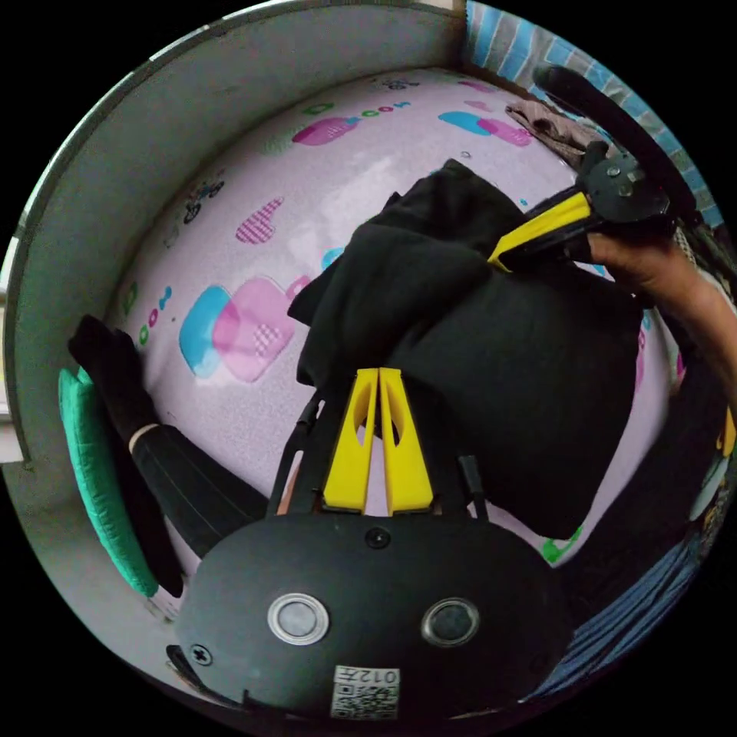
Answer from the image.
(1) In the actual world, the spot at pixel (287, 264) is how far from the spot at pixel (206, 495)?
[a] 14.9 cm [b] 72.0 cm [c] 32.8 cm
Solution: c
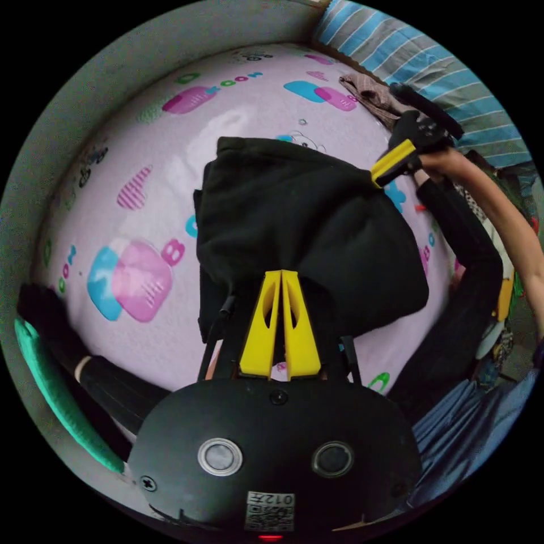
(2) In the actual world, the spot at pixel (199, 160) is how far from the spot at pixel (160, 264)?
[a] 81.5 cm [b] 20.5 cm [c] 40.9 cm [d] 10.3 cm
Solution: b
